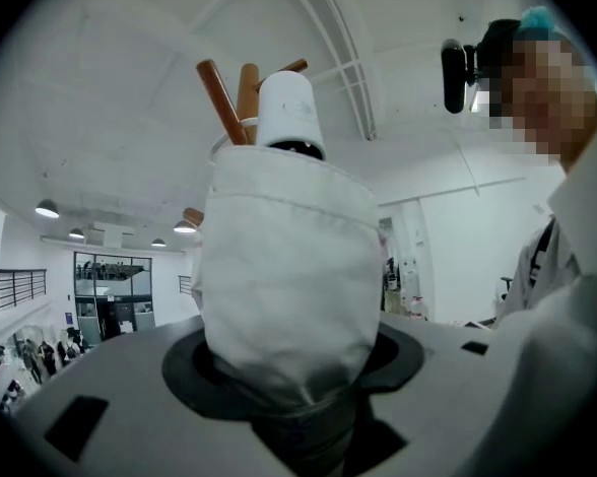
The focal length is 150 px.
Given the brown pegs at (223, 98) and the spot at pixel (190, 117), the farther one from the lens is the spot at pixel (190, 117).
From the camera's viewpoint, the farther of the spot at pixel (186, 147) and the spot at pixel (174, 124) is the spot at pixel (186, 147).
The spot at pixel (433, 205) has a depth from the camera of 2.04 metres.
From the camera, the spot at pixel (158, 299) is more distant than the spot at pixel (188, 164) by 2.09 metres.
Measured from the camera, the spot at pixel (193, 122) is 1.82 metres away.
